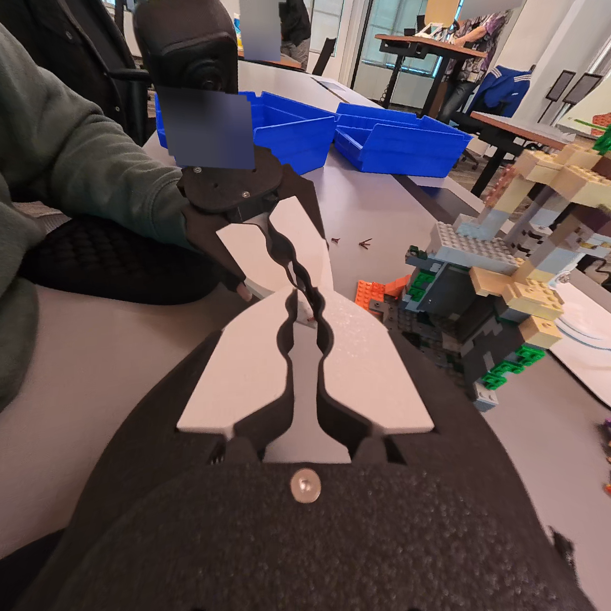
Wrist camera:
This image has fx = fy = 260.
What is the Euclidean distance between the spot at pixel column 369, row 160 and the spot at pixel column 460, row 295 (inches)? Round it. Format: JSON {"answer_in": 19}
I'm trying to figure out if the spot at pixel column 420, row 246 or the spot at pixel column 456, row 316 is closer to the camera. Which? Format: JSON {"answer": "spot at pixel column 456, row 316"}
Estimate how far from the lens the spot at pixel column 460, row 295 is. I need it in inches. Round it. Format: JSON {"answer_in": 10}
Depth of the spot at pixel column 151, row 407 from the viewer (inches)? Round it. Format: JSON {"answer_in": 3}
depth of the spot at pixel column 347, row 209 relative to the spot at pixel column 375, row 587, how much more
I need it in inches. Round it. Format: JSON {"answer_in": 17}
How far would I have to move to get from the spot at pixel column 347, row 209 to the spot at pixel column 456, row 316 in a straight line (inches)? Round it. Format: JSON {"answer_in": 11}
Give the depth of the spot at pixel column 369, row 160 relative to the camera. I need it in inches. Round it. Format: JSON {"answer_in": 24}
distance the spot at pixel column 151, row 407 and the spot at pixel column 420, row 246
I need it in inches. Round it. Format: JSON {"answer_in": 17}
